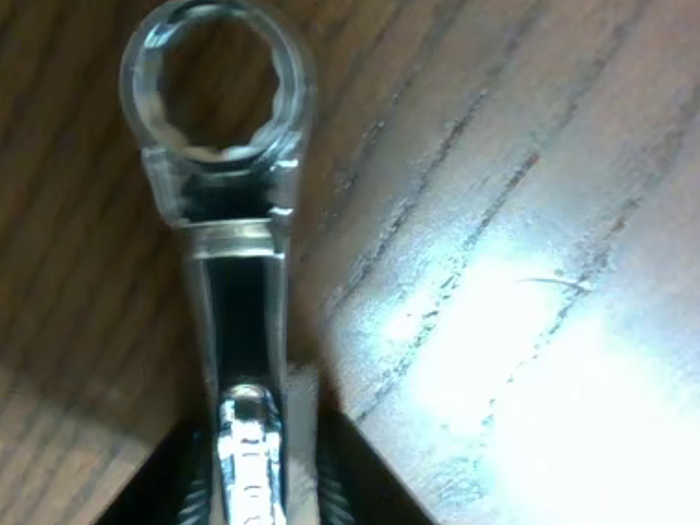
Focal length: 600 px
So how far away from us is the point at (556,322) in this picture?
93mm.

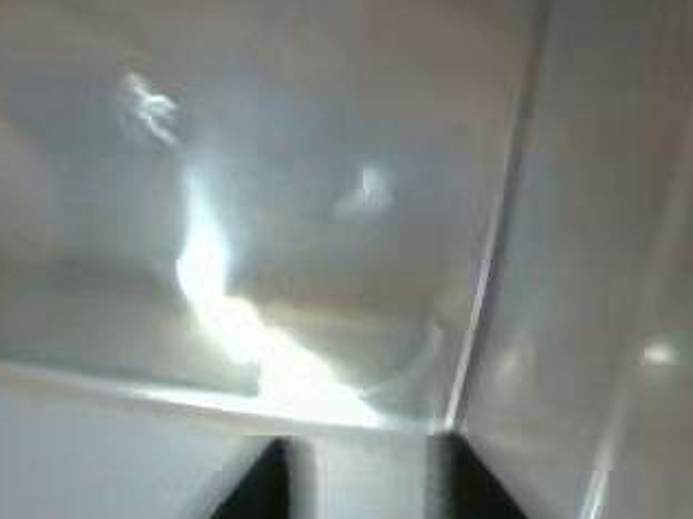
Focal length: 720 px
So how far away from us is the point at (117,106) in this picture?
182mm.

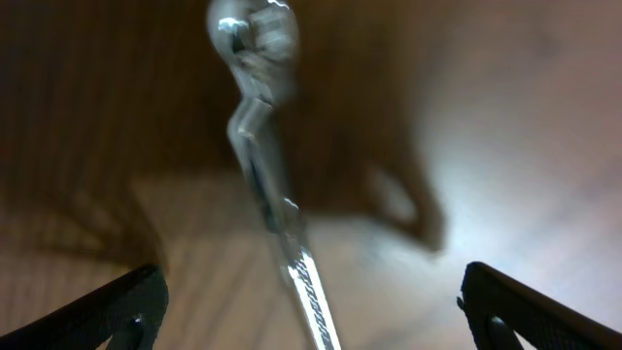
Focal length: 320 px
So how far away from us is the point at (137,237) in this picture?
95mm.

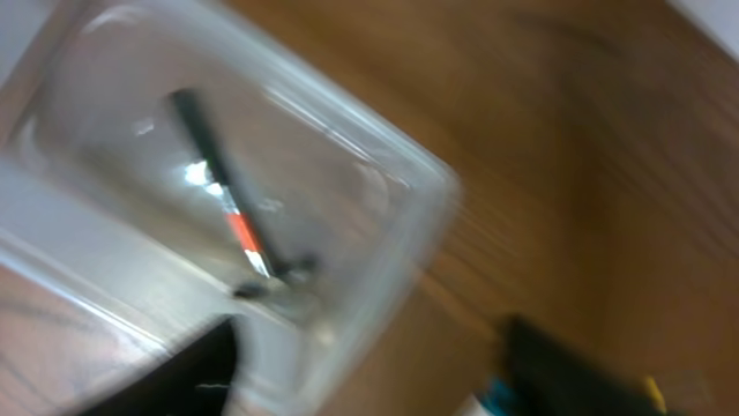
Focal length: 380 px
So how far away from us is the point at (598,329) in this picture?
350mm.

